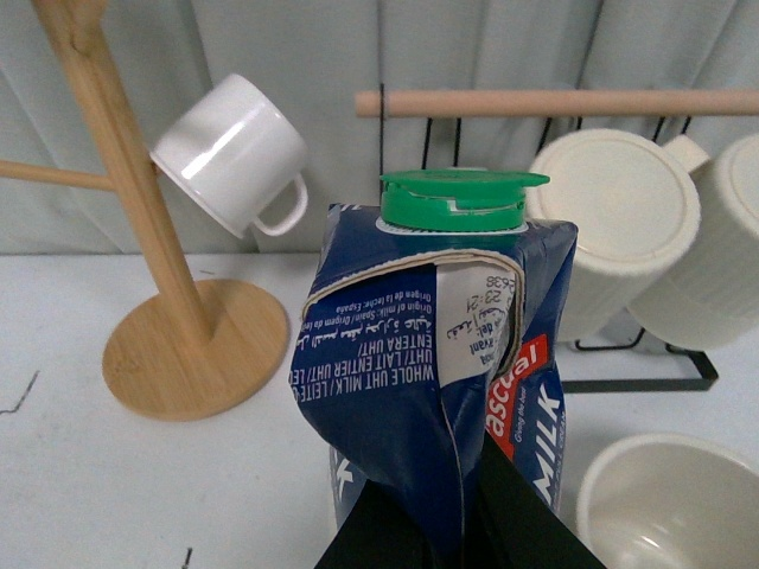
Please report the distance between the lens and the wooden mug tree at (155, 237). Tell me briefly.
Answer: 26.8 cm from the camera.
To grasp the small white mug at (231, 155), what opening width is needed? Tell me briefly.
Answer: It's about 8.9 cm across.
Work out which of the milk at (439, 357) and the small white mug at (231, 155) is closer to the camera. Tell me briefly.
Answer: The milk is nearer the lens.
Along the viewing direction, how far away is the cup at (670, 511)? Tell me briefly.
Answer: I'd say 22.7 cm.
